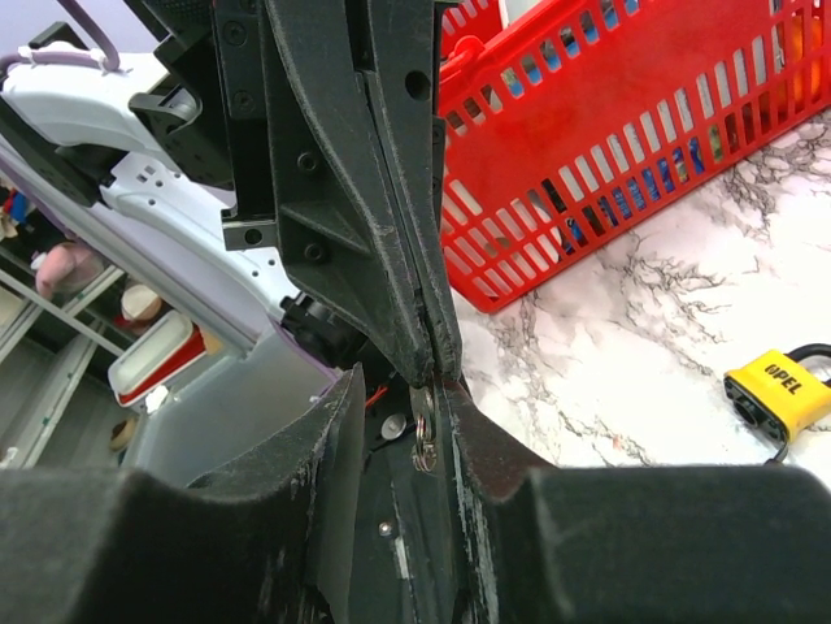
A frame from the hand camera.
**Question:** The red basket located at <599, 109> lands on which side, right or left, if the image is flipped top-to-bottom?
**Answer:** Right

**Question:** Which vertical edge of the frame is the closest one to the padlock located at <777, 395>, right or left?
**Answer:** Right

